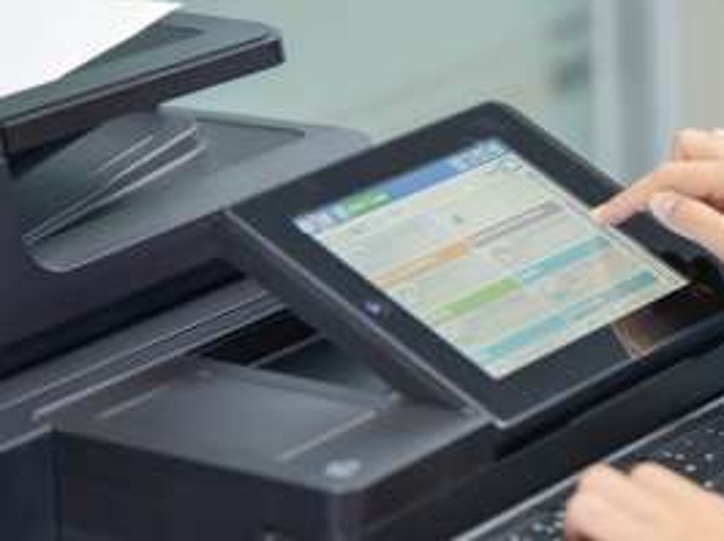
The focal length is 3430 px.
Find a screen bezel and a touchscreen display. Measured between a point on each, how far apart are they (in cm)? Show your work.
Screen bezel: pixel (415, 333), depth ≈ 173.8 cm
Touchscreen display: pixel (491, 256), depth ≈ 180.0 cm
Offset across the image ≈ 5.5 cm
Depth offset = 180.0 - 173.8 = 6.2 cm
Straight-line distance = √(offset across the image² + depth offset²) = √(5.5² + 6.2²) = 8.3 cm
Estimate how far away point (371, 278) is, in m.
1.751
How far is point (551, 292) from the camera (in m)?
1.803
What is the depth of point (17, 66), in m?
1.899
